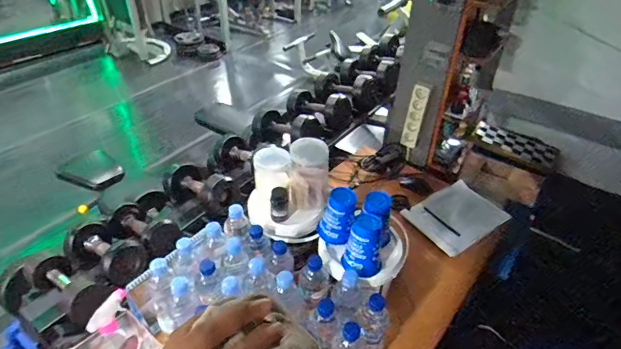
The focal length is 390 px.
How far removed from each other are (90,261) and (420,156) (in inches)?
47.54

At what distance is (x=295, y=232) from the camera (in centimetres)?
96.9

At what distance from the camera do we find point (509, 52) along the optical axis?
1886mm

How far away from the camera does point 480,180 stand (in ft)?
7.332

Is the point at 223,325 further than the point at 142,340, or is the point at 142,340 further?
the point at 142,340

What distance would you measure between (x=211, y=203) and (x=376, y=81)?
117.3 cm

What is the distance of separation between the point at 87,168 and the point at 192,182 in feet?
4.155

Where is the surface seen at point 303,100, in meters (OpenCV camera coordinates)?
(-0.032, -0.329, 1.740)

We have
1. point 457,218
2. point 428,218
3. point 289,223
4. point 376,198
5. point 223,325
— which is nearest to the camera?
point 223,325

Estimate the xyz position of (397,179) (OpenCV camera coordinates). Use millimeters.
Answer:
(329, 19, 1484)

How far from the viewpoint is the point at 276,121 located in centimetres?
163.6

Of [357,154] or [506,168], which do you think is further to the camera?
[506,168]

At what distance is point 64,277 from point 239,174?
656 mm

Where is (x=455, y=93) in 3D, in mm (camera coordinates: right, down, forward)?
(544, -303, 1463)

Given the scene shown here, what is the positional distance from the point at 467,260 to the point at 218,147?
94.6cm

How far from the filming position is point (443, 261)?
1.185 meters

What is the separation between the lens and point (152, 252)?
0.997m

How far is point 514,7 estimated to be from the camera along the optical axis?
1889 millimetres

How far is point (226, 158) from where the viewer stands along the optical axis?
146.5 cm

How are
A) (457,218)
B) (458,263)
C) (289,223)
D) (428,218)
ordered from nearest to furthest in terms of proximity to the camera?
(289,223) → (458,263) → (428,218) → (457,218)

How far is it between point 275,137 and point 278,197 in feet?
2.369

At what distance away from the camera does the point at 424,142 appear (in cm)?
155.0
